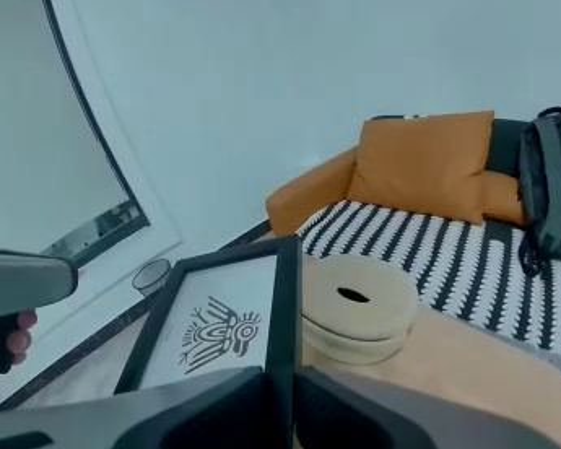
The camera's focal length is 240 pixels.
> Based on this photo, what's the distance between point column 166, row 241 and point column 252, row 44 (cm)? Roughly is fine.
131 cm.
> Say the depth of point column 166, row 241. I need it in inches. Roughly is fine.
53 in.
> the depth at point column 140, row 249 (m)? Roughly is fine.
1.28 m.
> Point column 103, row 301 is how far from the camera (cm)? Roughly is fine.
113 cm.
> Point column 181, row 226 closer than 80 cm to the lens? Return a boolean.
False
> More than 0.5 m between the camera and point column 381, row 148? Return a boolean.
True
